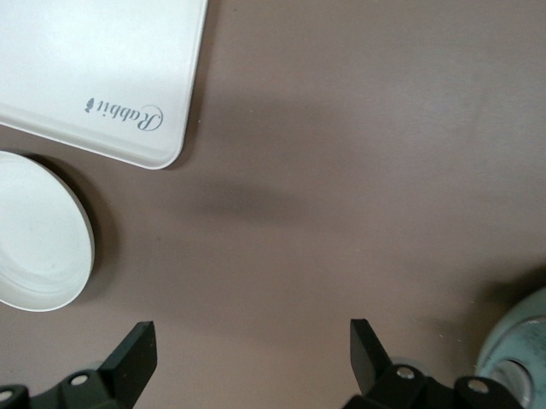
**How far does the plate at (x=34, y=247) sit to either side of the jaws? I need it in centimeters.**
left: 28.6 cm

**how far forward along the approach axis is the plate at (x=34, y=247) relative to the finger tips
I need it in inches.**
about 9.6 in

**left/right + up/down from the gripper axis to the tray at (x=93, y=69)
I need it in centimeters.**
left: 17.1 cm; up: 17.7 cm

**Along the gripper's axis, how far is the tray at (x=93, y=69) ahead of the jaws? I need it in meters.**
about 0.190 m

